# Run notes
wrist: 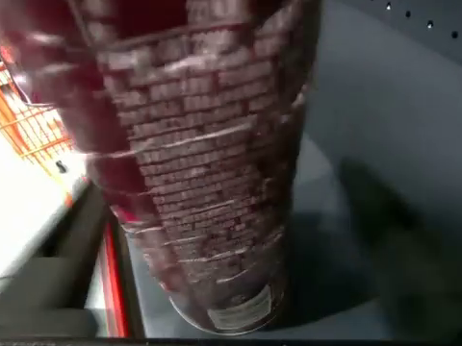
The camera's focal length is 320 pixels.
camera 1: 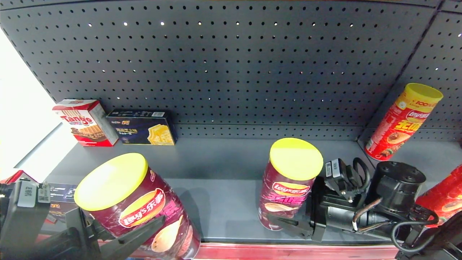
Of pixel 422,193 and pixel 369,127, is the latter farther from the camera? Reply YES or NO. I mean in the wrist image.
YES
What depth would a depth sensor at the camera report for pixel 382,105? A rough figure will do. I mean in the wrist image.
270mm
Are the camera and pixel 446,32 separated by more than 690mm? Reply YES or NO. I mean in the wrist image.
NO
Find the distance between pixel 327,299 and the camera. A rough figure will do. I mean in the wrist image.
166mm
